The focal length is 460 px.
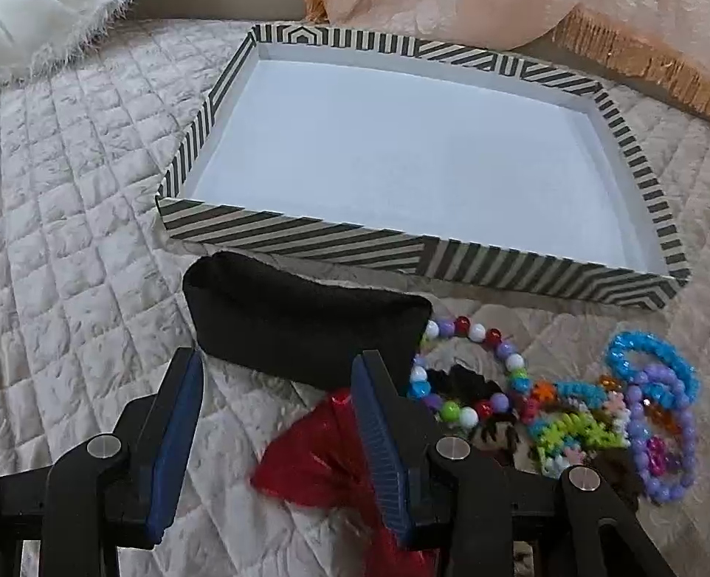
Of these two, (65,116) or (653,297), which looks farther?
(65,116)

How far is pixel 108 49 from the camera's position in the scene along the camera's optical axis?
1.287 ft

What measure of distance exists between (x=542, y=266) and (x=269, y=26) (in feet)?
0.99

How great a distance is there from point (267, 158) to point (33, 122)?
0.23 metres

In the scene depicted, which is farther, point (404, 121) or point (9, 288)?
point (404, 121)

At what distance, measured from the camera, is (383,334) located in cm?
18.1

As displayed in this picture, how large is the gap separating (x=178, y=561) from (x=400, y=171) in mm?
263

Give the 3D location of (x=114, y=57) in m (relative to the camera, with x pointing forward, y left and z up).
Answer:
(0.382, 0.244, 0.242)

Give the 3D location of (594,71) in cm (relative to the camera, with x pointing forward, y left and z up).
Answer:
(43.6, -29.1, 24.0)

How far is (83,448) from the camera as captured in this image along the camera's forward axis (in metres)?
0.07

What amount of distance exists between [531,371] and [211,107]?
26.2 centimetres

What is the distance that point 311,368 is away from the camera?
0.639 ft

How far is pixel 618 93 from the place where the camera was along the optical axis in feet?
1.41

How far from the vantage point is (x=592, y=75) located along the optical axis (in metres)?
0.44

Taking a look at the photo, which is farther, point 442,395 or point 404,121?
point 404,121

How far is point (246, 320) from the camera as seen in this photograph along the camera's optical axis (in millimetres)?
188

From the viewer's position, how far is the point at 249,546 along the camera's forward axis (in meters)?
0.17
